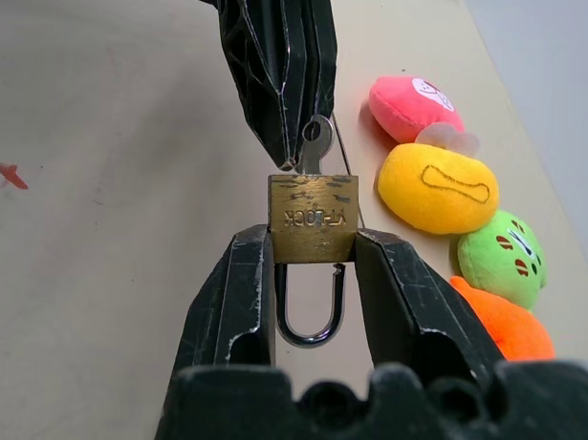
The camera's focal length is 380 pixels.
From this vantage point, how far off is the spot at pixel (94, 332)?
About 0.163 m
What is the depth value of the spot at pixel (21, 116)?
About 0.181 m
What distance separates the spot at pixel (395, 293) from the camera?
About 0.071 m
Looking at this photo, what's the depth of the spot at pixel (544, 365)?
About 0.059 m
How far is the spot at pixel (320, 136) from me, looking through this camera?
About 0.118 m
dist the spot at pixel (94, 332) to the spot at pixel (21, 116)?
About 0.112 m
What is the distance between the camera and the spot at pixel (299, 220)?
About 0.109 m
